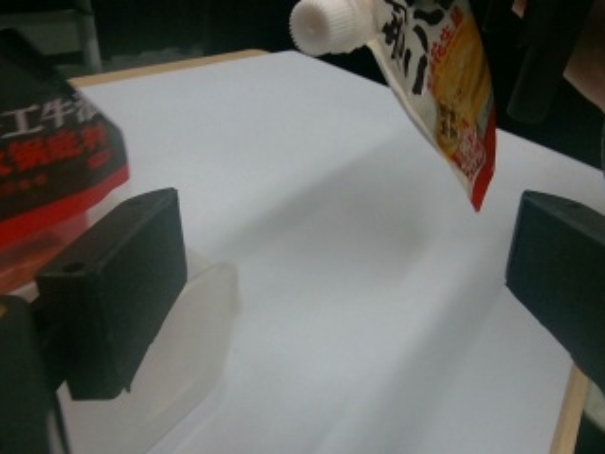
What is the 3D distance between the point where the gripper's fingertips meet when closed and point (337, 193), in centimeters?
25.1

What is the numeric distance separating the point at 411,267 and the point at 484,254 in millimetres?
71

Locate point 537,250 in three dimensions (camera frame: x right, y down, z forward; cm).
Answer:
(5.3, 0.5, 9.0)

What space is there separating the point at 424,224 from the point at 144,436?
0.840ft

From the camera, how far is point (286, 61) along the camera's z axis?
0.634 meters

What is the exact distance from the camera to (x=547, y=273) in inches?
3.43

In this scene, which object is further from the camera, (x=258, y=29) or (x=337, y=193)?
(x=258, y=29)

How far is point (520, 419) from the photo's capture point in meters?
0.209

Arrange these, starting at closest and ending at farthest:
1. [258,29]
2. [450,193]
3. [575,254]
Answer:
1. [575,254]
2. [450,193]
3. [258,29]

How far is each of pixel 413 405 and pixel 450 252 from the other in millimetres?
141

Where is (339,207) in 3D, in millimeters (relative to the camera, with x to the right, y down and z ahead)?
(31, -16, 341)

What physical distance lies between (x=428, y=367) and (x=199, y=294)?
0.493 feet

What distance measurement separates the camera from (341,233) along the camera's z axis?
0.313 m

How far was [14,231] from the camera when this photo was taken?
144 millimetres

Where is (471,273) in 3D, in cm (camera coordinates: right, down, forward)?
(12.6, 3.4, 29.9)

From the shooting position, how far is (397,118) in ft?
1.688

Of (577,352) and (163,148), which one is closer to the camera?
(577,352)

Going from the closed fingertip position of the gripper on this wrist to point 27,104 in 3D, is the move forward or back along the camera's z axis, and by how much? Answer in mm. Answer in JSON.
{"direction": "forward", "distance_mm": 26}

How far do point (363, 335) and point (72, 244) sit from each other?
0.191m

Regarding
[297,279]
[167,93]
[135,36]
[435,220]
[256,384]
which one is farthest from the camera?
[135,36]

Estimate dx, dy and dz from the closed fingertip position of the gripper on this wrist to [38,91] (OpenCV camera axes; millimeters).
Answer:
(-94, -39, 28)

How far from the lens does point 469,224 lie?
0.350m

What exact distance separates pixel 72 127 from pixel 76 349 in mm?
106

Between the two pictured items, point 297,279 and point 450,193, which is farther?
point 450,193

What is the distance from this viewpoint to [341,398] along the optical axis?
0.677 feet

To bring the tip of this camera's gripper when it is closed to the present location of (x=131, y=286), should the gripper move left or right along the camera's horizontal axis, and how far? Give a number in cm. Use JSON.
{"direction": "left", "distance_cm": 4.1}

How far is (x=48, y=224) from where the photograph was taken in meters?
0.154
